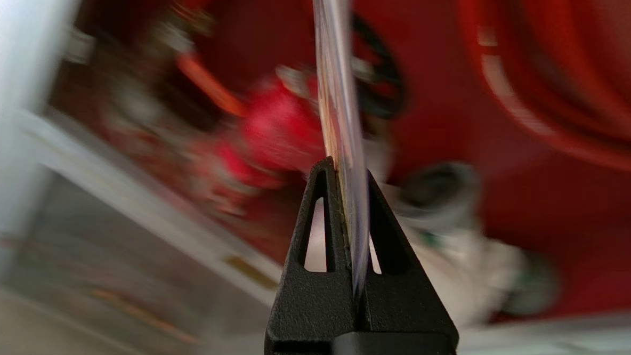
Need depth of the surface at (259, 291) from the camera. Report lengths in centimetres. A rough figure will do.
50 centimetres.
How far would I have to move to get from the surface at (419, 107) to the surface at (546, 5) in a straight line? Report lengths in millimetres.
199 millimetres.
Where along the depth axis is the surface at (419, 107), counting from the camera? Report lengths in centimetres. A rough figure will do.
42 centimetres.
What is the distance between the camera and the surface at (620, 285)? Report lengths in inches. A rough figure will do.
18 inches.
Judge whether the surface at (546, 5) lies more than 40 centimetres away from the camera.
No.
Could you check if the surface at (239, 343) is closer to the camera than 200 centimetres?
Yes.
